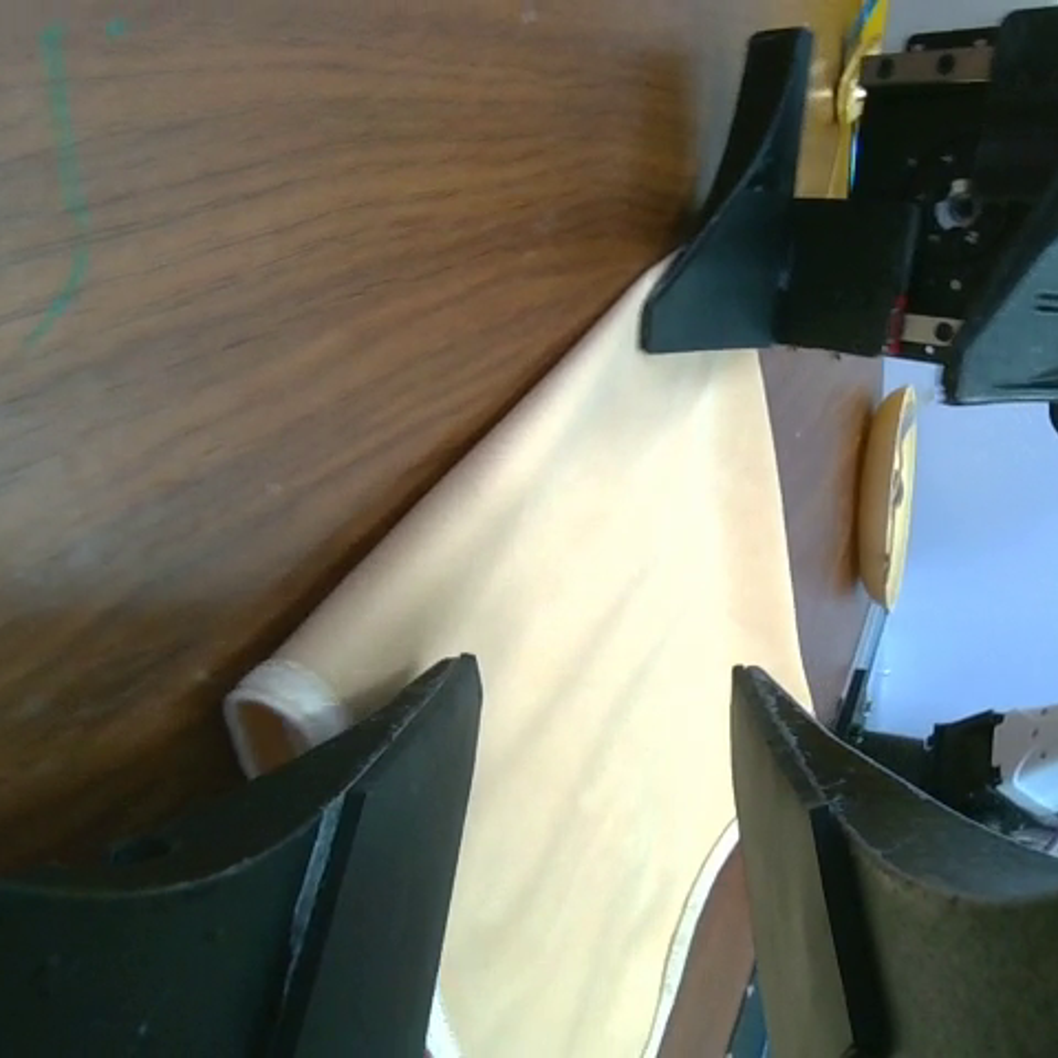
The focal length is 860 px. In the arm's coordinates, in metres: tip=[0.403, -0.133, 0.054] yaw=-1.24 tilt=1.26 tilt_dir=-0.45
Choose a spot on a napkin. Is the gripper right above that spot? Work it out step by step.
Napkin: pixel (591, 530)
Going straight down, the gripper lands at: (422, 655)
Error right in the image ≈ 0.077 m
Error up in the image ≈ 0.017 m
Image right, in the arm's axes = (cos(yaw), sin(yaw)) = (cos(-1.24), sin(-1.24)) = (0.325, -0.946)
Image up, in the arm's axes = (-sin(yaw), cos(yaw)) = (0.946, 0.325)
Move = error right × image right + error up × image up = 0.077 × (0.325, -0.946) + 0.017 × (0.946, 0.325) = (0.041, -0.067) m
Goal = tip + move = (0.403, -0.133) + (0.041, -0.067) = (0.444, -0.200) m
Length of the move = √(0.041² + (-0.067)²) = 0.079 m
Lined up (within 0.02 m)? 0.079 ≥ 0.02, so no
